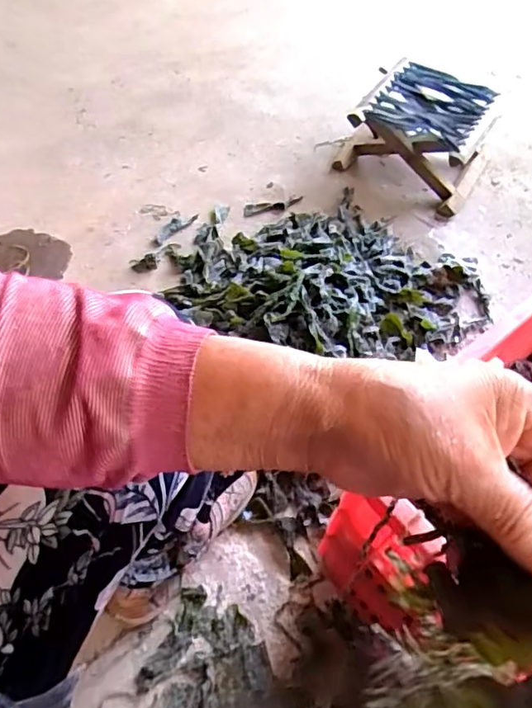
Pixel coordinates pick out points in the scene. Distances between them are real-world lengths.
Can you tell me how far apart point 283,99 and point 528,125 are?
22.47 inches

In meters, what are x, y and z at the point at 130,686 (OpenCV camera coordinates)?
(-0.137, 0.334, 0.577)

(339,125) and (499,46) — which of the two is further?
(499,46)

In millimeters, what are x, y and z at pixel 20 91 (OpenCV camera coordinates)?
(-533, -571, 1112)

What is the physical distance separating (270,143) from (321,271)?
481 mm

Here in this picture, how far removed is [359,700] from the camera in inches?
21.85

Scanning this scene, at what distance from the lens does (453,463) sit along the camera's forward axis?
18.7 centimetres

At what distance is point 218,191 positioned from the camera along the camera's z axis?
99.9cm

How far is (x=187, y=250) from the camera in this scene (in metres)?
0.895

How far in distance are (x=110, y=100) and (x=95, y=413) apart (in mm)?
1134

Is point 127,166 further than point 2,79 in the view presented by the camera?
No

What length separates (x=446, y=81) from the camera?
100.7cm

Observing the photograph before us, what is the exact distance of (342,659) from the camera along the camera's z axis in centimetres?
58.3

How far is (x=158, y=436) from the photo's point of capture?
0.721 feet

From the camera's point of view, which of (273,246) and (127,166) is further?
(127,166)

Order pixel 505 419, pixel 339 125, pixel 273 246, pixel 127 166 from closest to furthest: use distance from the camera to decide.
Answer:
pixel 505 419 → pixel 273 246 → pixel 127 166 → pixel 339 125

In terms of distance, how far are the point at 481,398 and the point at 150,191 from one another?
879 mm

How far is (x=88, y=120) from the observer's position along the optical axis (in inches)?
43.18

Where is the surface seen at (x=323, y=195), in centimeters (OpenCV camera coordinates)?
(10.8, -30.0, 99.5)

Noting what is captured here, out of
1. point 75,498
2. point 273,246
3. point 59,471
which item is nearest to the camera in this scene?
point 59,471

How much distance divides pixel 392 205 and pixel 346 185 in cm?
9.8

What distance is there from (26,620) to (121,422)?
16.8 centimetres

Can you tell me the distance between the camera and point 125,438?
0.217 metres
